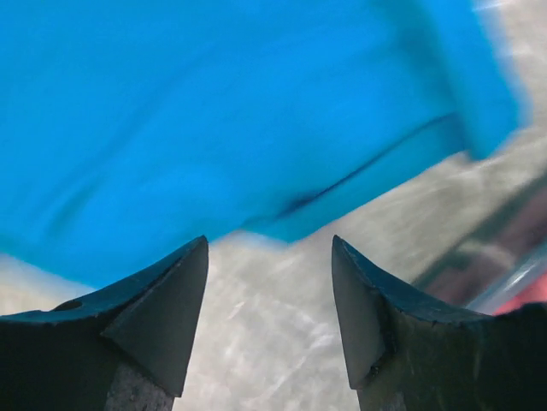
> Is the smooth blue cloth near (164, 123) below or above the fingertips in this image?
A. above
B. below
A. above
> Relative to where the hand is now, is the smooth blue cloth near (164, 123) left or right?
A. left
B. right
A. left
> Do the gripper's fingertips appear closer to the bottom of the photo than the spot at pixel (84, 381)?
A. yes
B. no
B. no
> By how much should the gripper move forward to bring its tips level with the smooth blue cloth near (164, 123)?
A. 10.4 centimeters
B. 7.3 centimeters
A. 10.4 centimeters
